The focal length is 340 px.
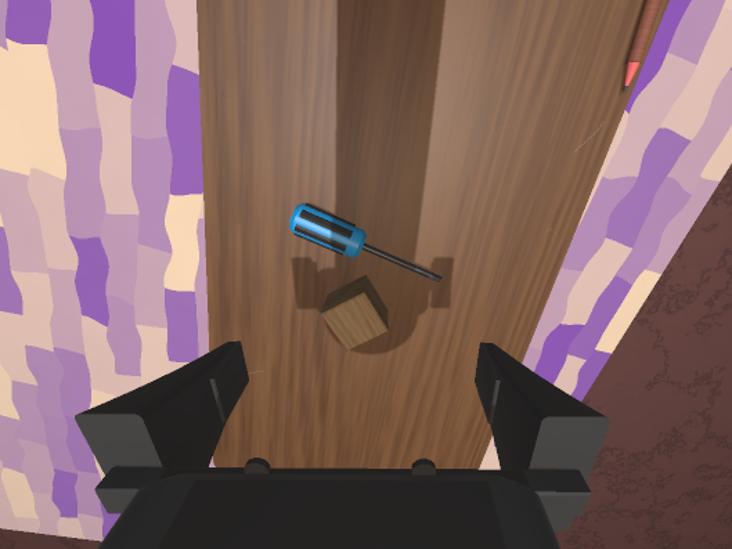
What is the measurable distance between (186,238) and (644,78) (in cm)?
32.4

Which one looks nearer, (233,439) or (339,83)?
(339,83)

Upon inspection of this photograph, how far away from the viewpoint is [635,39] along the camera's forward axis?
189mm

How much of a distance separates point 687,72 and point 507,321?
0.646 ft

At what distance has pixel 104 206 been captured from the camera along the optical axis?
0.250 meters

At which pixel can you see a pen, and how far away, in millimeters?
[648,14], 183 millimeters

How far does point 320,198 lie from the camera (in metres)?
0.238

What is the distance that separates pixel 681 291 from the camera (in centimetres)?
105.5

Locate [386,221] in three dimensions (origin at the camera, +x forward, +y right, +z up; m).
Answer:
(0.242, 0.016, 0.037)

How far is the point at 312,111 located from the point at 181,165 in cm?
9.6

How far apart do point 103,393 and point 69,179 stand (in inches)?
7.37

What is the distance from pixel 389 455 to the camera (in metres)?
0.327

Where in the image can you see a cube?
(356, 313)

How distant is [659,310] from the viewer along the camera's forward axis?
108.4 centimetres

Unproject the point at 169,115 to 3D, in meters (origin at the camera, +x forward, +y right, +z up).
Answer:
(0.226, -0.123, 0.100)

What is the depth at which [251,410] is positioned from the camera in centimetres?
31.1

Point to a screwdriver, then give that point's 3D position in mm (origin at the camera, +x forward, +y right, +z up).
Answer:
[341, 237], at (225, -15, 24)

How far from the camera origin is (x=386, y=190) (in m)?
0.233
